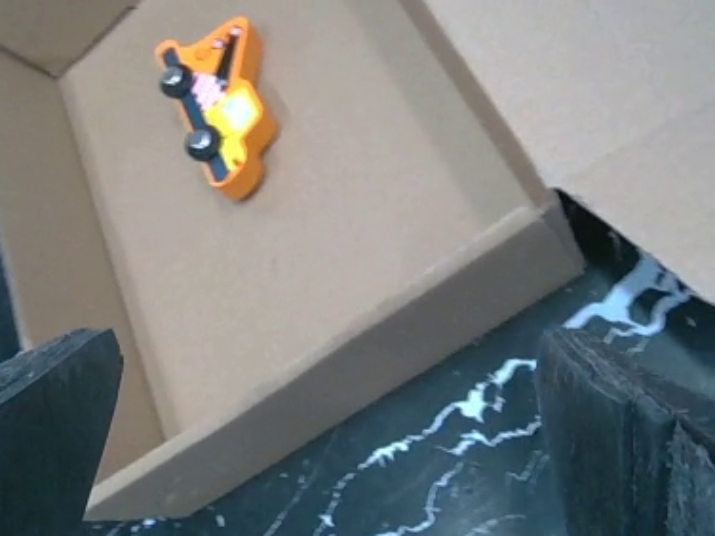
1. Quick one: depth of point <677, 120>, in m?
0.196 metres.
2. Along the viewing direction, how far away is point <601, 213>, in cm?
19.1 centimetres.
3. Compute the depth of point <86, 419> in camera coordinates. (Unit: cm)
13.1 centimetres.
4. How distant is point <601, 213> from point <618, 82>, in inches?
1.7 inches.
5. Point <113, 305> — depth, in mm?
337 millimetres.
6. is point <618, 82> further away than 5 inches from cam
Yes.
